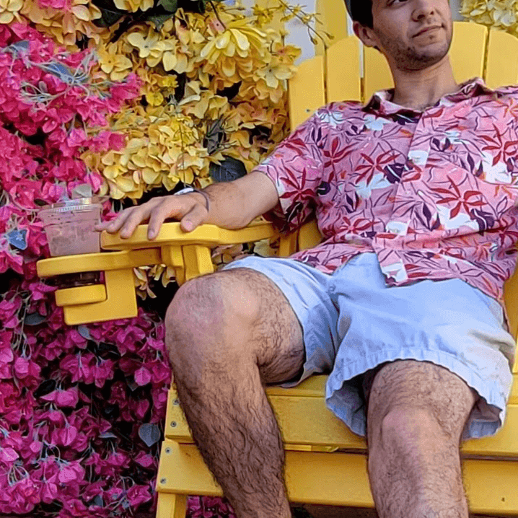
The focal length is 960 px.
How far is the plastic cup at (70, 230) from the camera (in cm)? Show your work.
Edge pixels: (38, 213), (100, 213)
Real size ≈ 12.6 cm
Size in pixels = 100 − 38 = 62 px
Distance = focal length × real size ÷ size in pixels = 960 × 12.6 ÷ 62 = 195.1 cm
